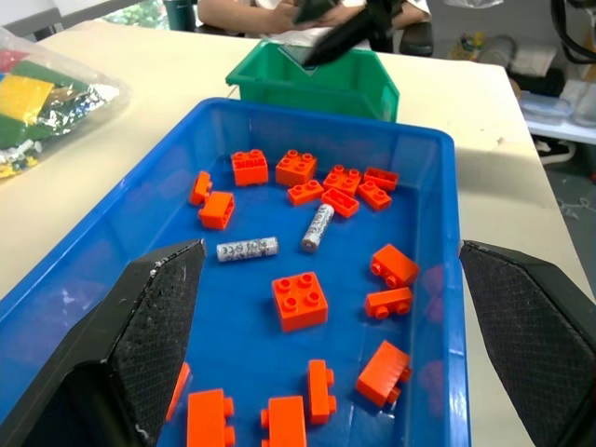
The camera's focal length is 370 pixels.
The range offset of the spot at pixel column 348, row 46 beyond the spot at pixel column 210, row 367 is 114mm.
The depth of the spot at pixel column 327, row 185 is 347mm.
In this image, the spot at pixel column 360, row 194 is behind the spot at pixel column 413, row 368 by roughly 132mm.
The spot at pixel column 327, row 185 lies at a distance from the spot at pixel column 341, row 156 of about 35mm.
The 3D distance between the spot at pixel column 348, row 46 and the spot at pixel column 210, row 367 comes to 297mm.
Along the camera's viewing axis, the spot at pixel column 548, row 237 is 327mm out.
